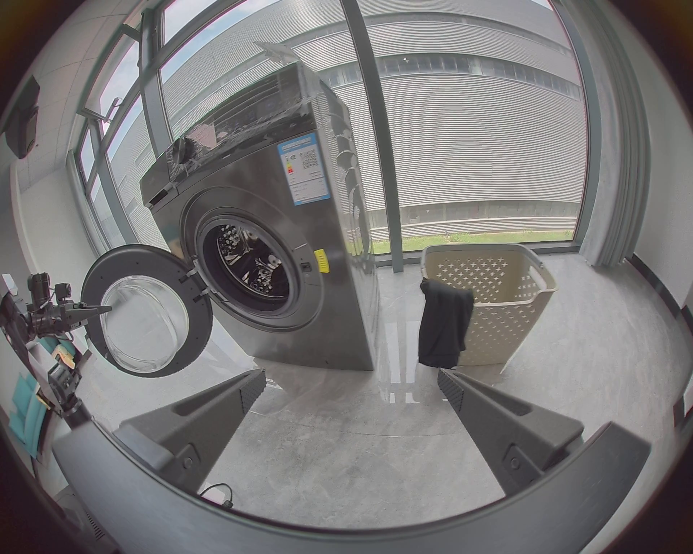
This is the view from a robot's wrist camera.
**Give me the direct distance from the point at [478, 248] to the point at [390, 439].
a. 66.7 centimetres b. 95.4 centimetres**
a

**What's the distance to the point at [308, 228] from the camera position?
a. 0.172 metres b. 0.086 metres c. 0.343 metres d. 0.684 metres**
c

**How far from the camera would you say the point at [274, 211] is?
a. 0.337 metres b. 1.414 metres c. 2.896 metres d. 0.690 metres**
a

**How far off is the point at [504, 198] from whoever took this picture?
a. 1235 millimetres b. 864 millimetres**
b

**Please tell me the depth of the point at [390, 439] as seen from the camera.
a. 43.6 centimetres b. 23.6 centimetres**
a

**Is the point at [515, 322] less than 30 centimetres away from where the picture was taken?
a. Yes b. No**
b

